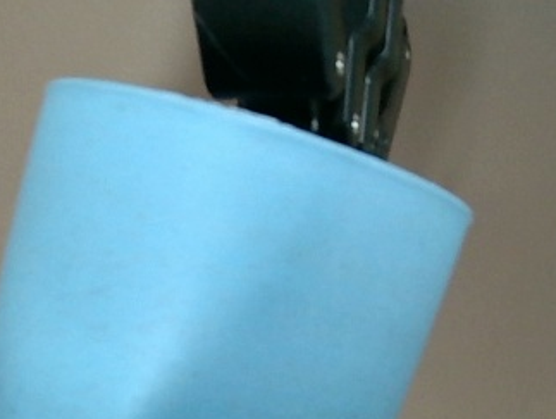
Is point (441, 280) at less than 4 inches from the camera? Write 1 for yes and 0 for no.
0

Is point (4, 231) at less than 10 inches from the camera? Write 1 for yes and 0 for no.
0

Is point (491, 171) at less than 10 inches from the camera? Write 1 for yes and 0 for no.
0

